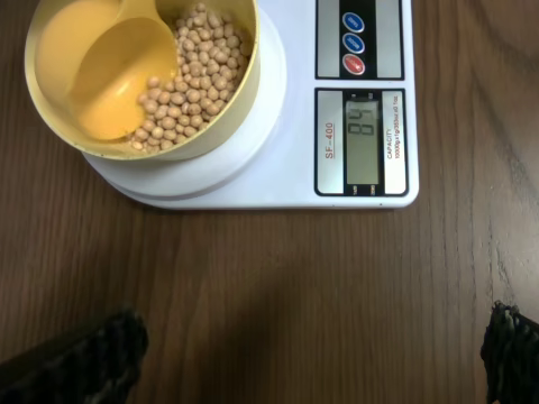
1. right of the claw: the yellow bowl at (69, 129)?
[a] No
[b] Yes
[a]
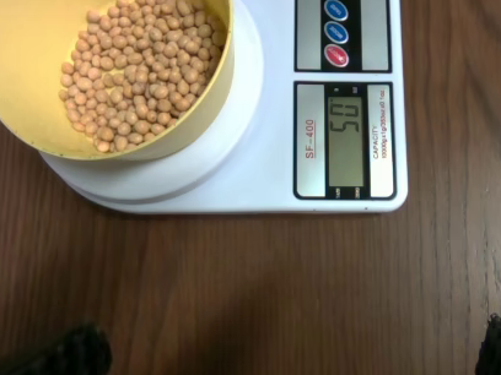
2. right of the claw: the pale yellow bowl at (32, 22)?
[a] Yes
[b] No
[b]
